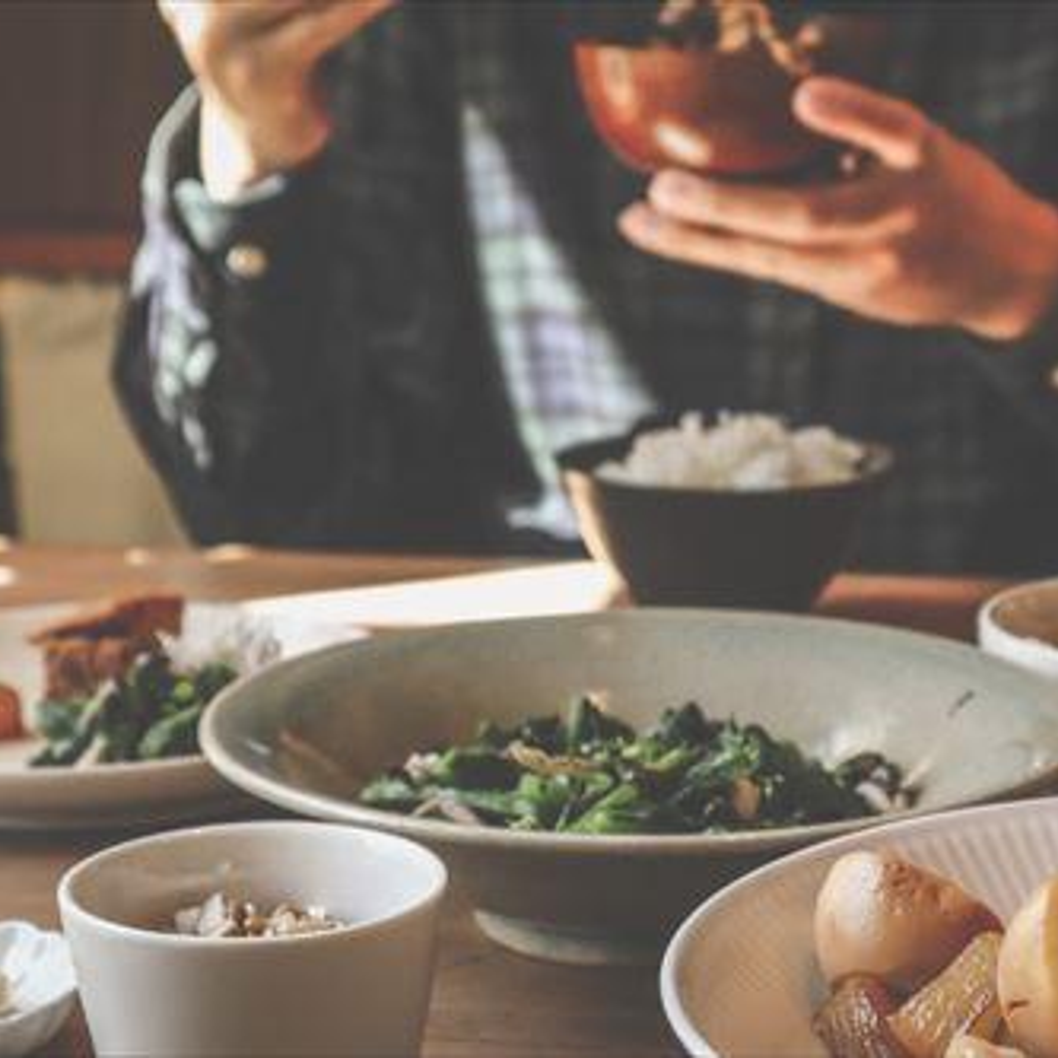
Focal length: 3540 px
At full length, the green vegetable dish near (633,779) measures close to 151 millimetres.
The span of the white ceramic cup near (255,970) along its longest direction is 84 millimetres.
The straight-line distance between the green vegetable dish near (633,779) and the red lacquer bowl near (713,103) is 398 millimetres.
Comparing how far the red lacquer bowl near (713,103) and the white ceramic cup near (255,970) are from the camera, the farther is the red lacquer bowl.
From the viewpoint of this photo, the shallow serving dish near (640,681) is 1113 millimetres away.
The estimate for the length of the red lacquer bowl near (713,103) is 106 millimetres.
